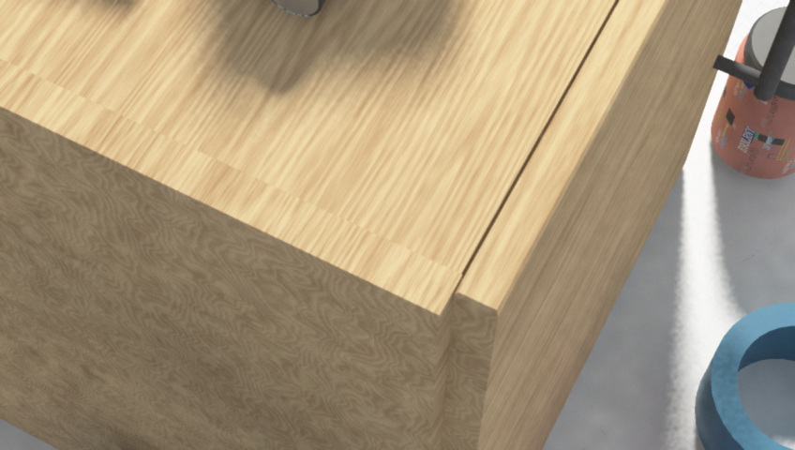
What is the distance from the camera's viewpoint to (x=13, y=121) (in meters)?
0.44

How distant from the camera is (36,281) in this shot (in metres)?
0.56

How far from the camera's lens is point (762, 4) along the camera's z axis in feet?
5.80

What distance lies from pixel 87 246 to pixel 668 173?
1.347ft

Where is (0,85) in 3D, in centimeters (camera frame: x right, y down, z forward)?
(-12.2, -4.3, 43.5)

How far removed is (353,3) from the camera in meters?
0.45

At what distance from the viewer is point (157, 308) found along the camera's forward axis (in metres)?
0.52

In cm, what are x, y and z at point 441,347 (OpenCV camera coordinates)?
(1.3, 3.7, 42.5)

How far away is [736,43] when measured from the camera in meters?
1.74

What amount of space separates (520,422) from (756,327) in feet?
0.81

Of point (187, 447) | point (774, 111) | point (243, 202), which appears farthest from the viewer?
point (774, 111)

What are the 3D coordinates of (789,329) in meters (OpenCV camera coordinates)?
(0.226, 0.060, 0.813)

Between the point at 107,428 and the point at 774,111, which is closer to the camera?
the point at 107,428

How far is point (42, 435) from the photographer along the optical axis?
81.0 cm

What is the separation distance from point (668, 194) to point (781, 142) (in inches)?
3.01

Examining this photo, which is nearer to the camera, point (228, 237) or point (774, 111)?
point (228, 237)

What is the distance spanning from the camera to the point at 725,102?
2.888ft

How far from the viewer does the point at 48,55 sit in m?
0.44

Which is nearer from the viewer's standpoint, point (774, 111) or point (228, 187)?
point (228, 187)

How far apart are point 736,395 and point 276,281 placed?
16.69 inches

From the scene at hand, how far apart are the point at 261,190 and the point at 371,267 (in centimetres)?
4.2

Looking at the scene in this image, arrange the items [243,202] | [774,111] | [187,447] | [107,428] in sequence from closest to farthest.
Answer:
[243,202] < [187,447] < [107,428] < [774,111]

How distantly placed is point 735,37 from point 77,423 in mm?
1211
